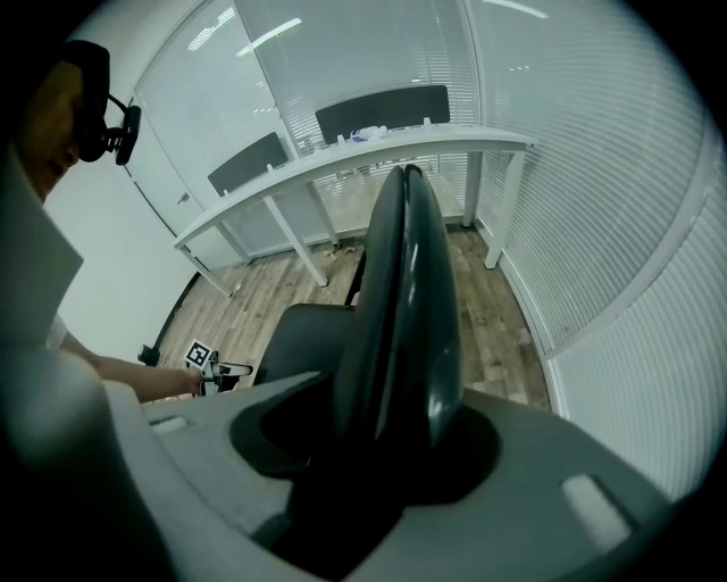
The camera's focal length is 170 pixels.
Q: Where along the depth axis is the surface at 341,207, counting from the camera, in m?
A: Estimated at 1.311 metres.
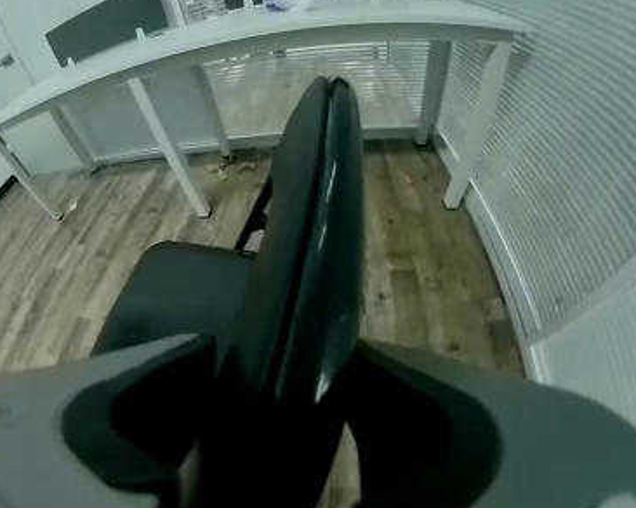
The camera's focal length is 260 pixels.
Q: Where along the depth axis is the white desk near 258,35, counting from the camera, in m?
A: Estimated at 0.509 metres.
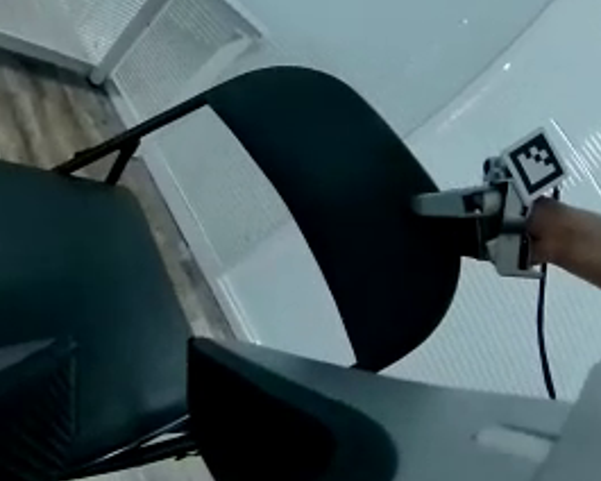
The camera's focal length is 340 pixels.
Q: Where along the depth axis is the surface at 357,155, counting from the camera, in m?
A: Estimated at 0.481 metres.
